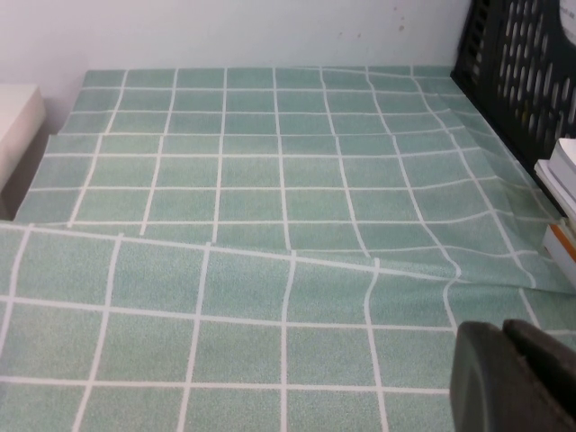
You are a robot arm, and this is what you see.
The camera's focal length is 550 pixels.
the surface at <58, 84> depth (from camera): 21.7 in
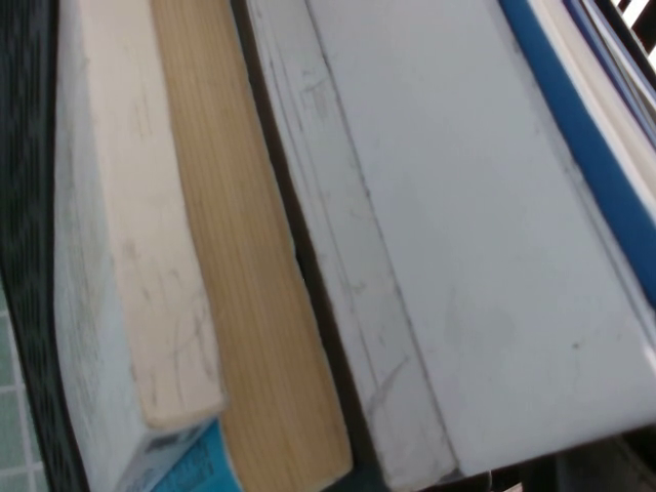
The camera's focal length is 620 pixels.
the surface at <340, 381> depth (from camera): 4.7 in
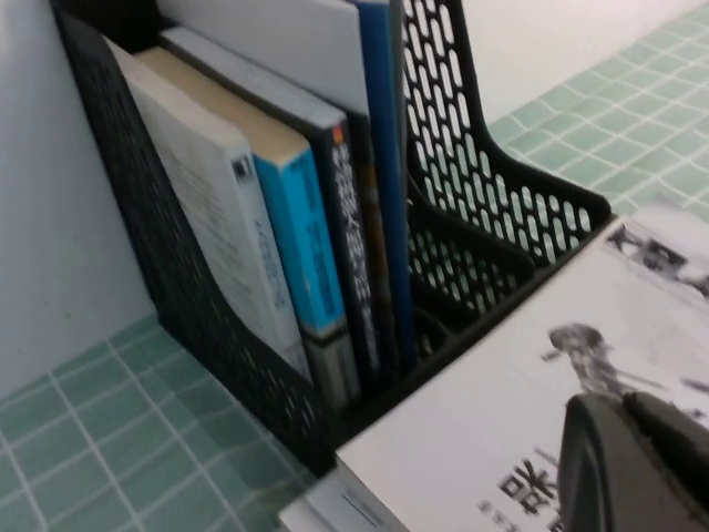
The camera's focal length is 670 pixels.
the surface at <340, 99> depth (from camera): 11.7 in
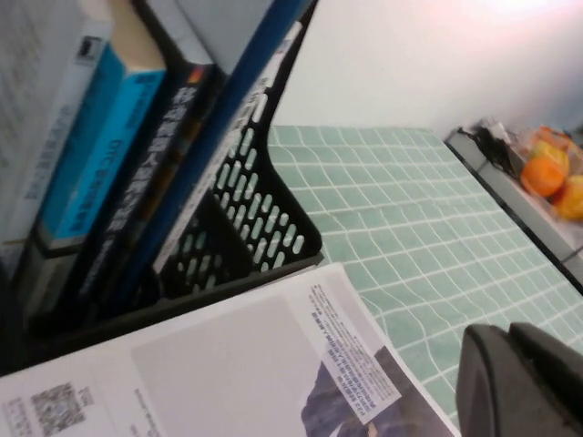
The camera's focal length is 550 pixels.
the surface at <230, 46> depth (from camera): 9.5 in
